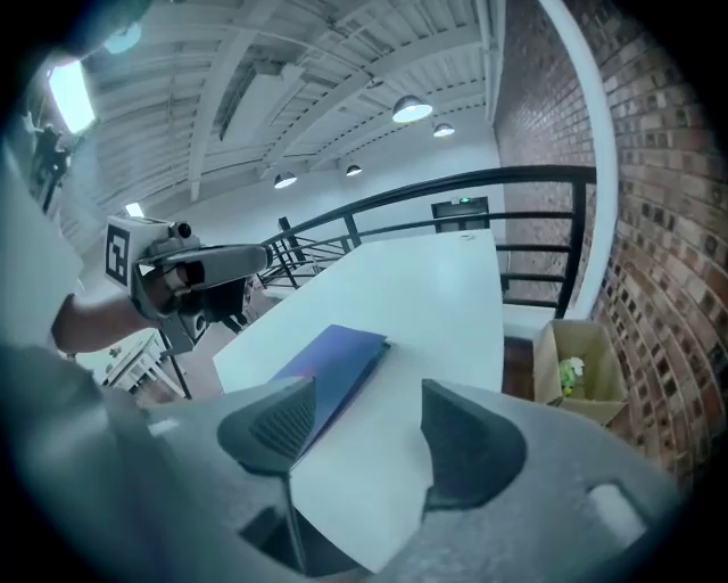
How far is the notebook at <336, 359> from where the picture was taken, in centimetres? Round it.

I'd estimate 25 centimetres.

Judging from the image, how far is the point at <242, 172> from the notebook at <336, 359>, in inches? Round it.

Best guess: 215 inches.

